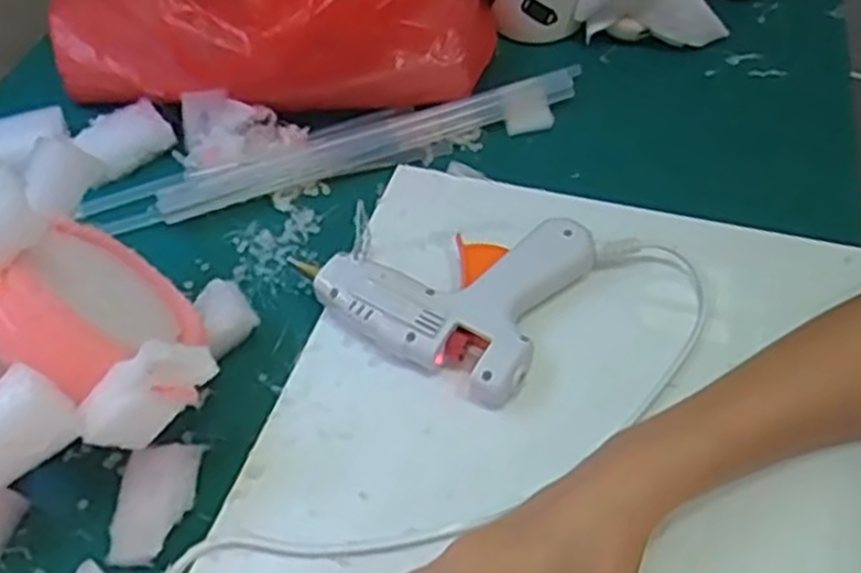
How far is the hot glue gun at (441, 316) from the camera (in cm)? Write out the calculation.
Opposite edges: (312, 275), (586, 275)
True span ≈ 14.7 cm
Span in the image = 586 - 312 = 274 px
Focal length ≈ 850 px
Distance = focal length · true span / span in the image = 850 · 14.7 / 274 = 45.6 cm
